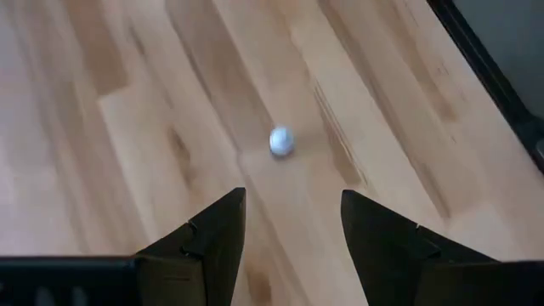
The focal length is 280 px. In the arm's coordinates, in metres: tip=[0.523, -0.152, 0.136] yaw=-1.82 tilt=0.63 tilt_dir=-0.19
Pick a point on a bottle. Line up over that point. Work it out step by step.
Bottle: at (280, 141)
Going straight down, the gripper lands at: (293, 220)
Gap right in the image ≈ -0.008 m
Gap up in the image ≈ 0.053 m
Image right, in the arm's axes = (cos(yaw), sin(yaw)) = (cos(-1.82), sin(-1.82)) = (-0.247, -0.969)
Image up, in the arm's axes = (-sin(yaw), cos(yaw)) = (0.969, -0.247)
Move = gap right · image right + gap up · image up = -0.008 · (-0.247, -0.969) + 0.053 · (0.969, -0.247) = (0.053, -0.005) m
Target = tip + move = (0.523, -0.152) + (0.053, -0.005) = (0.576, -0.157) m
Distance to move = √(0.053² + (-0.005)²) = 0.053 m
Lined up before the move (within 0.02 m)? 0.053 ≥ 0.02, so no
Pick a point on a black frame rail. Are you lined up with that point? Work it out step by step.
Black frame rail: at (502, 85)
Going straight down, the gripper lands at: (293, 220)
Gap right in the image ≈ 0.188 m
Gap up in the image ≈ 0.114 m
Image right, in the arm's axes = (cos(yaw), sin(yaw)) = (cos(-1.82), sin(-1.82)) = (-0.247, -0.969)
Image up, in the arm's axes = (-sin(yaw), cos(yaw)) = (0.969, -0.247)
Move = gap right · image right + gap up · image up = 0.188 · (-0.247, -0.969) + 0.114 · (0.969, -0.247) = (0.064, -0.210) m
Target = tip + move = (0.523, -0.152) + (0.064, -0.210) = (0.587, -0.362) m
Distance to move = √(0.064² + (-0.210)²) = 0.220 m
Lined up (within 0.02 m)? 0.220 ≥ 0.02, so no
